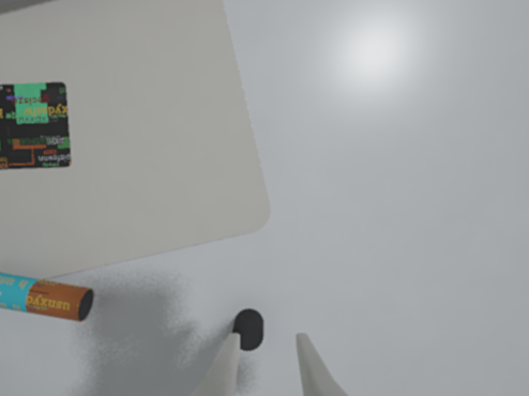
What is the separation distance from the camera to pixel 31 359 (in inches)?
9.94

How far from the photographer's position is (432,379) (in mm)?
251

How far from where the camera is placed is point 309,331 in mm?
249

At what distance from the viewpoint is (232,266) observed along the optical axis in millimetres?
246

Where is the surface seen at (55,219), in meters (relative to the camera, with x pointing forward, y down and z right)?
(0.242, 0.014, -0.136)

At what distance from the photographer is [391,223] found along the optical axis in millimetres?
243

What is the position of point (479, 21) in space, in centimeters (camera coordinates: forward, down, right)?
(23.2, -10.9, 13.1)

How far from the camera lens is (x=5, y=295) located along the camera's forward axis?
0.224 m

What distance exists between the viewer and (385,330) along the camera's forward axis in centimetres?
24.8

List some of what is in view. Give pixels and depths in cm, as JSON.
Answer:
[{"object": "battery", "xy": [30, 295], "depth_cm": 22.5}, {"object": "card", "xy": [2, 126], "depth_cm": 23.6}, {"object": "cap", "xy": [249, 329], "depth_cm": 22.9}]

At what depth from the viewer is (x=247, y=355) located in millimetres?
251

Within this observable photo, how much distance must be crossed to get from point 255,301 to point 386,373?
0.323ft

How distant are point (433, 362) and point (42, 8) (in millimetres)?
337
